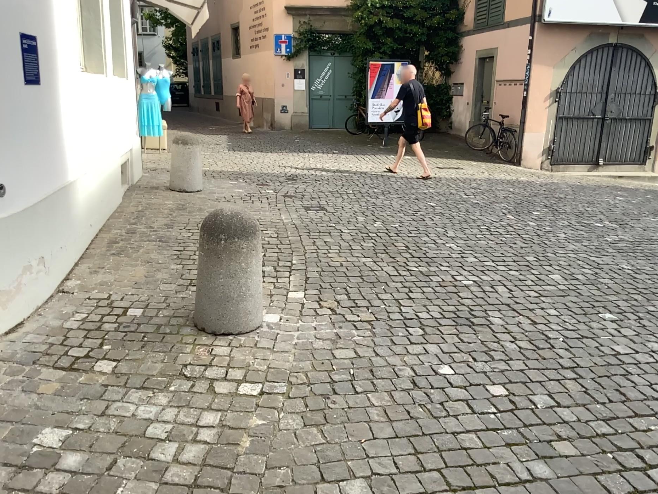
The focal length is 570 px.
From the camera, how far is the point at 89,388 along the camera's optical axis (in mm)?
2525

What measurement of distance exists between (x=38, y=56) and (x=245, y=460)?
2704 millimetres

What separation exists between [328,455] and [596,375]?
161cm

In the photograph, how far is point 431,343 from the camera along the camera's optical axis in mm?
3186

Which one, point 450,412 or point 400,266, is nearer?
point 450,412

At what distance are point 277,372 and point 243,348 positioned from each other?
305 mm

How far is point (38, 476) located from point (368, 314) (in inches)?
80.2

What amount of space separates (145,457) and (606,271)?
4.12 metres

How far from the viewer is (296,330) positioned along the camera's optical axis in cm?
324

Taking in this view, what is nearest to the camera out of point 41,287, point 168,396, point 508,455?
point 508,455

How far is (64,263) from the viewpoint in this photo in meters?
3.71

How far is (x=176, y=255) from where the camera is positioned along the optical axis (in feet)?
14.5

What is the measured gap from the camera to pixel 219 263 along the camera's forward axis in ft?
9.97

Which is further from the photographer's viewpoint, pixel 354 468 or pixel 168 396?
pixel 168 396

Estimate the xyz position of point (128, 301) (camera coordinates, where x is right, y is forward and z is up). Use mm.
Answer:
(-1234, 3481, -333)

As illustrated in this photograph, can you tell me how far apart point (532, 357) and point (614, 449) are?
796 millimetres

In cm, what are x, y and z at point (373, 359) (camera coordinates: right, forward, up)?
(23, 295, -59)

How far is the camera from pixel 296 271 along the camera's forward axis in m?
4.24

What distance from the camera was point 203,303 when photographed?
313 centimetres

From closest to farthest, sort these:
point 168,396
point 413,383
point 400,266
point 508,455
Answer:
1. point 508,455
2. point 168,396
3. point 413,383
4. point 400,266

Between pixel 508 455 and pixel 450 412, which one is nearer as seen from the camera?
pixel 508 455

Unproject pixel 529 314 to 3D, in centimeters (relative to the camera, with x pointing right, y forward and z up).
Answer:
(132, 372, -44)

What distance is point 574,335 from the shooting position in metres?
3.44
